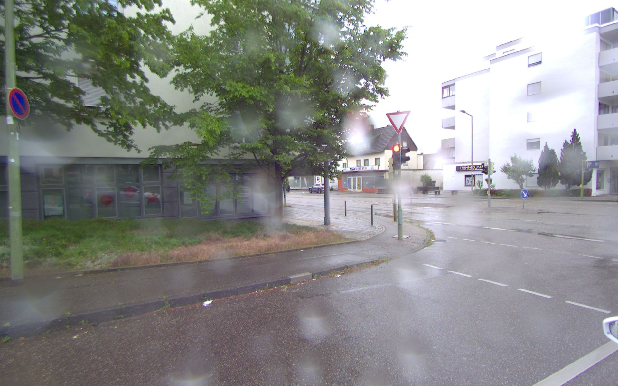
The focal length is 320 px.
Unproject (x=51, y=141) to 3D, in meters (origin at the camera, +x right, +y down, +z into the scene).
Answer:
(-7.72, -1.56, 9.43)

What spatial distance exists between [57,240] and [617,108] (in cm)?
4316

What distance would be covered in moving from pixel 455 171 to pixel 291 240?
37.4 m

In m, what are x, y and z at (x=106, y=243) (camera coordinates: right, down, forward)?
(-4.08, 0.93, 6.29)

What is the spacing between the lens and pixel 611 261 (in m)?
7.41

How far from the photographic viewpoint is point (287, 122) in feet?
26.9

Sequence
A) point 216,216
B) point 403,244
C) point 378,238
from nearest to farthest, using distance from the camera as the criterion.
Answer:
point 403,244
point 378,238
point 216,216

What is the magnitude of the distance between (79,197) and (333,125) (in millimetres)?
8572

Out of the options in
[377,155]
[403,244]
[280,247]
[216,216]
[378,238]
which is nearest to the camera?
[280,247]

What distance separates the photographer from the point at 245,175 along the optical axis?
519 inches

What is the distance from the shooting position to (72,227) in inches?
302

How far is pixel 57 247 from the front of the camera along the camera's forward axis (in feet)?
18.8

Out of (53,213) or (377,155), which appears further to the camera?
(377,155)

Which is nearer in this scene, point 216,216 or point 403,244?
point 403,244

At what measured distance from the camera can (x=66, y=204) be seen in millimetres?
9798

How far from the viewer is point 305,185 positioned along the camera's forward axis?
65.2 metres

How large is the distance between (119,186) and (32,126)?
5.05 meters

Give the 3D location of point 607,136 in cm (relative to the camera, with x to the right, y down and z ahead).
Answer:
(2923, -553, 3125)

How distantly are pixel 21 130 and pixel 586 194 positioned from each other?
36477mm

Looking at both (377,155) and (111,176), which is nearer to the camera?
(111,176)

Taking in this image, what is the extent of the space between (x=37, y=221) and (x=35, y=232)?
2581 mm

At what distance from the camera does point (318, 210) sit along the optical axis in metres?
22.3

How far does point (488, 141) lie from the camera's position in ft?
120
